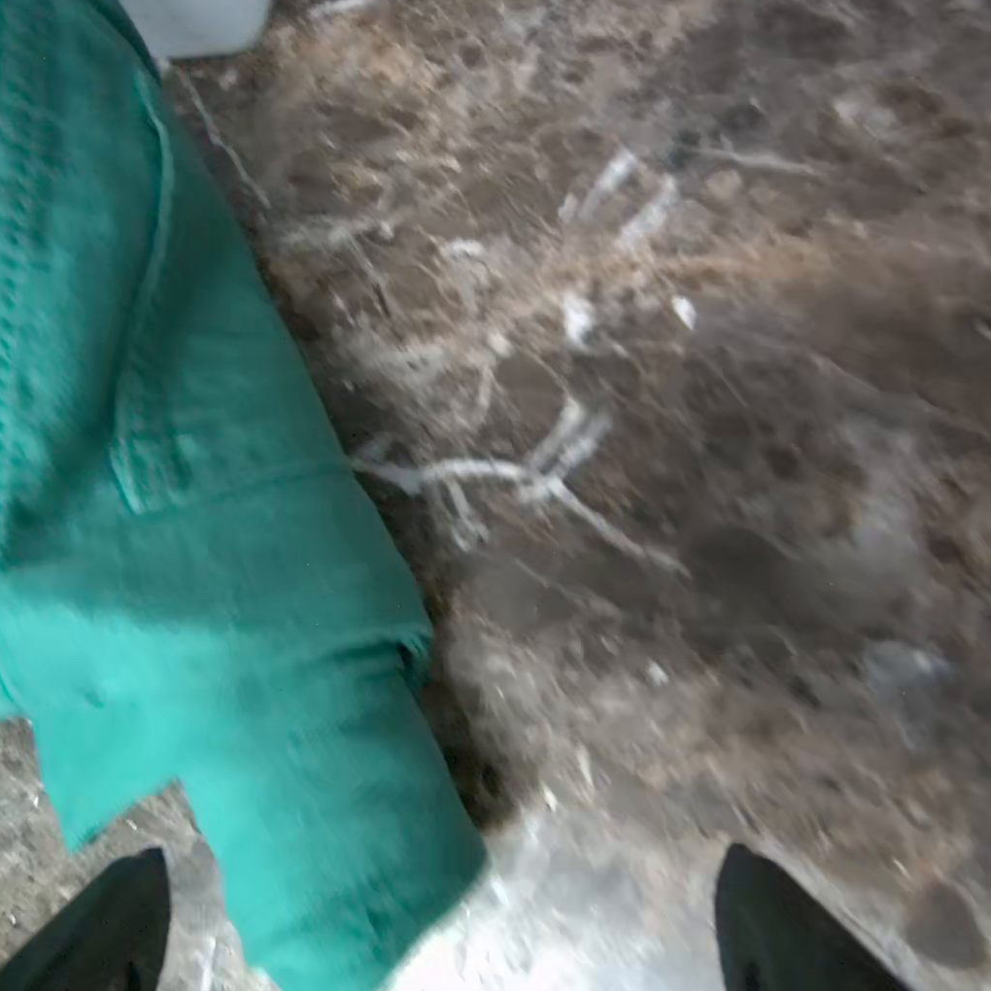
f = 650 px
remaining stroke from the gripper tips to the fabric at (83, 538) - 6.8 centimeters
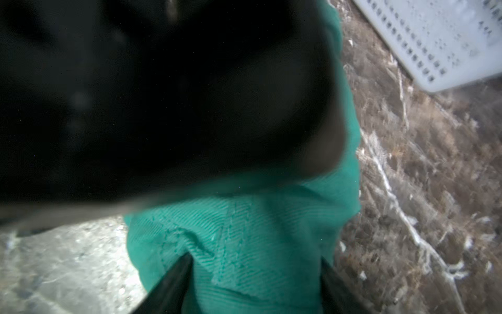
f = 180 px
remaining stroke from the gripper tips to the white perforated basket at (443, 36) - 16.6 centimeters
